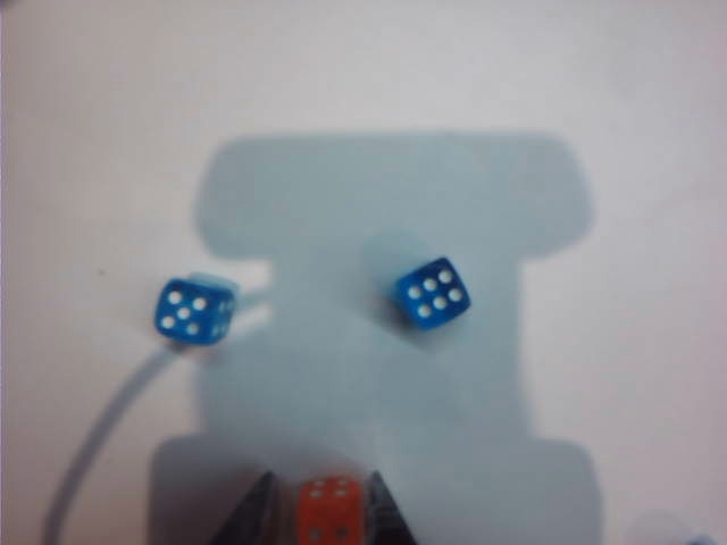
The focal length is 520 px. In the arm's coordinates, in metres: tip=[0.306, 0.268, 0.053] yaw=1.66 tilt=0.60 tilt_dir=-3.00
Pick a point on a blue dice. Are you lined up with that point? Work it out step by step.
Blue dice: pixel (433, 295)
Spot straight below the gripper: (331, 448)
Offset right in the image ~ 0.021 m
Offset up in the image ~ 0.032 m
Image right, in the arm's axes = (cos(yaw), sin(yaw)) = (cos(1.66), sin(1.66)) = (-0.089, 0.996)
Image up, in the arm's axes = (-sin(yaw), cos(yaw)) = (-0.996, -0.089)
Move = offset right * image right + offset up * image up = 0.021 * (-0.089, 0.996) + 0.032 * (-0.996, -0.089) = (-0.034, 0.018) m
Goal = tip + move = (0.306, 0.268) + (-0.034, 0.018) = (0.272, 0.286) m
Distance to move = sqrt((-0.034)**2 + 0.018**2) = 0.038 m
Lined up (within 0.02 m)? 0.038 >= 0.02, so no
